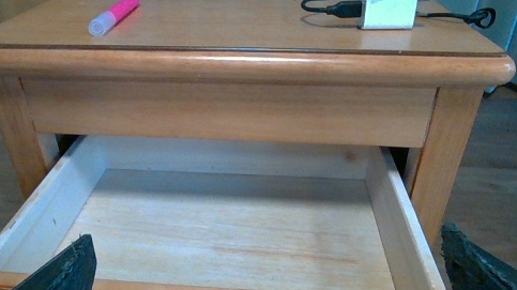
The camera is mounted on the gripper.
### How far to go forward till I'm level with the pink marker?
About 329 mm, forward only.

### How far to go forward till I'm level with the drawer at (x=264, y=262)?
About 233 mm, forward only.

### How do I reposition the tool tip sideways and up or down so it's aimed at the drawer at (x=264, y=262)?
Just 27 mm to the right and 237 mm down.

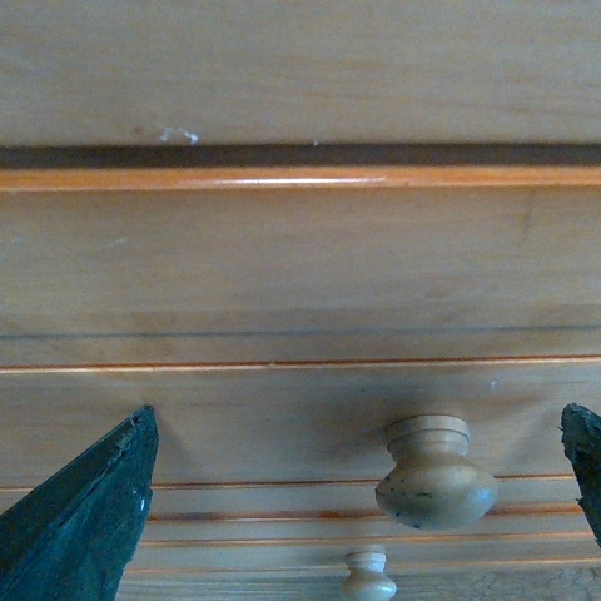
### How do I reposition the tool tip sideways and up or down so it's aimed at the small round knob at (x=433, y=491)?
Just 16 mm to the right and 8 mm down.

